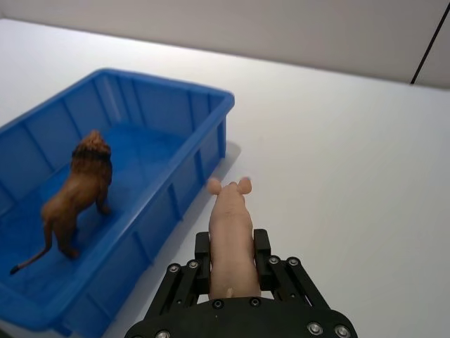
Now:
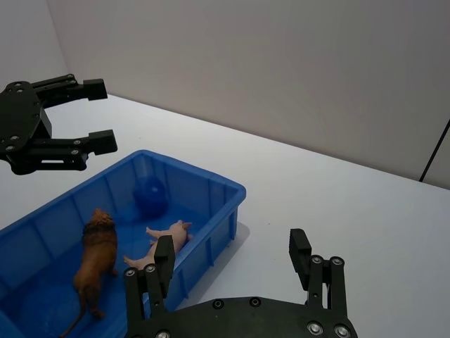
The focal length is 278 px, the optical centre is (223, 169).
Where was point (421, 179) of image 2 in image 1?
[413, 81]
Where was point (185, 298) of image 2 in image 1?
[180, 221]
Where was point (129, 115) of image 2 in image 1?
[82, 45]
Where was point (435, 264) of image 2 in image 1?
[436, 158]
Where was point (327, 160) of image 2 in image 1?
[313, 73]
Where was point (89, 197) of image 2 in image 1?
[46, 125]
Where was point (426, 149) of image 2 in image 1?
[420, 46]
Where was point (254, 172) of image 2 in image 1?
[236, 91]
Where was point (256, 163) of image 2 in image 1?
[237, 82]
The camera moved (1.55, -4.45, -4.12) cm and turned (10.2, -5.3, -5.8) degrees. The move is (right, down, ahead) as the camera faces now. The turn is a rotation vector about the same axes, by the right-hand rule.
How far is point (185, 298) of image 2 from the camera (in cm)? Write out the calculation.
Same point in image 1: (180, 221)
Lens distortion: small
With the camera's turn undone = (180, 221) rotated by (-10.2, 5.3, 5.8) degrees = (197, 270)
Shift in y = 270 - 298 = -28 px
Pixels from centre = 270 - 169 = 101 px
Depth = (focal length × move down - pixels from centre × move ahead) / shift = (278 × (-4.45) - 101 × (-4.12)) / (-28) = (-1237.1 - (-416.12)) / (-28) = -820.98 / (-28) = 29.3 cm
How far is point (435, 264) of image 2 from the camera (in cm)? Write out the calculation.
Same point in image 1: (436, 158)
Lens distortion: small
With the camera's turn undone = (436, 158) rotated by (-10.2, 5.3, 5.8) degrees = (482, 234)
Shift in x = 482 - 435 = 47 px
Pixels from centre = 482 - 223 = 259 px
Depth = (focal length × move right - pixels from centre × move ahead) / shift = (278 × 1.55 - 259 × (-4.12)) / 47 = (430.9 - (-1067.08)) / 47 = 1497.98 / 47 = 31.9 cm
